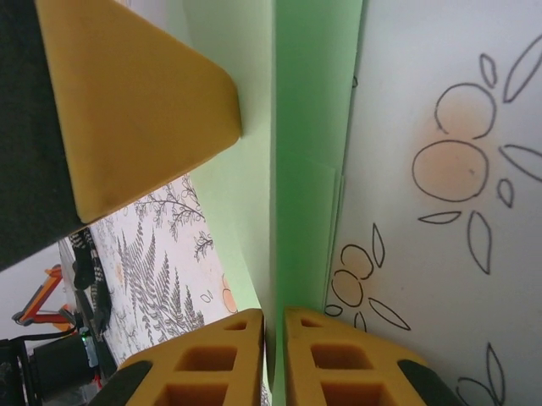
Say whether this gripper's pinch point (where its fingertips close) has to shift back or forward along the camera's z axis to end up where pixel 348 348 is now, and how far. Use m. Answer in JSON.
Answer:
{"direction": "back", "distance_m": 0.022}

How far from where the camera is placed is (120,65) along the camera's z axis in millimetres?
50

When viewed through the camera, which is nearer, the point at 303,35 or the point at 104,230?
the point at 303,35

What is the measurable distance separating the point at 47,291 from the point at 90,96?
768mm

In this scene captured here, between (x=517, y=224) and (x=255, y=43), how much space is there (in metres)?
0.067

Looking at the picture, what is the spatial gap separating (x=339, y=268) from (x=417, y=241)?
0.023 metres

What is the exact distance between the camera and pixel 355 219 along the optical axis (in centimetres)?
7.5

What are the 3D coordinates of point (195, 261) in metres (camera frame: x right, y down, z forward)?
(-0.034, 0.027, 0.149)

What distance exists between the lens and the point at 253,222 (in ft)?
0.334

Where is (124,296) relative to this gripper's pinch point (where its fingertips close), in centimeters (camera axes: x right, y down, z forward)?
(-12.1, 4.3, 17.8)

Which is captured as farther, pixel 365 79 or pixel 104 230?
pixel 104 230

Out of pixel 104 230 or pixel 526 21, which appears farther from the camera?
pixel 104 230

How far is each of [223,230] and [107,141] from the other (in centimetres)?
7.5

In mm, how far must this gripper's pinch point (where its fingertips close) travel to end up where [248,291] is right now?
22

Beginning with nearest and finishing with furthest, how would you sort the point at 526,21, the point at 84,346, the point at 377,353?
the point at 526,21 → the point at 377,353 → the point at 84,346

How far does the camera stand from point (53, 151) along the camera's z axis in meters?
0.046

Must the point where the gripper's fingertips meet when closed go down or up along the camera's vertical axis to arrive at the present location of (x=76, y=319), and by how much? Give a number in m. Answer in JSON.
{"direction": "down", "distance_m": 0.124}

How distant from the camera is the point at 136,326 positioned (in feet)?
0.837

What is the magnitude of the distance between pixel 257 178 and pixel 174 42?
0.042 m

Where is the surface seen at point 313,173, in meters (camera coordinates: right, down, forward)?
(0.010, -0.007, 0.078)

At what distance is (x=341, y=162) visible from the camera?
75 millimetres

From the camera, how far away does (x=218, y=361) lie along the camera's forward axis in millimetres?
73

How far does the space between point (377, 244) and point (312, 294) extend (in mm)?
25

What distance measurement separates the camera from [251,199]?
0.099 metres

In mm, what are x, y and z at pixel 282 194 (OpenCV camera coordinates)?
(3, -2, 82)

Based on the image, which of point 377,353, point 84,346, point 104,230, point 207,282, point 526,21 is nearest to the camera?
point 526,21

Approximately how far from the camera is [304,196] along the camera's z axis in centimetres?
8.0
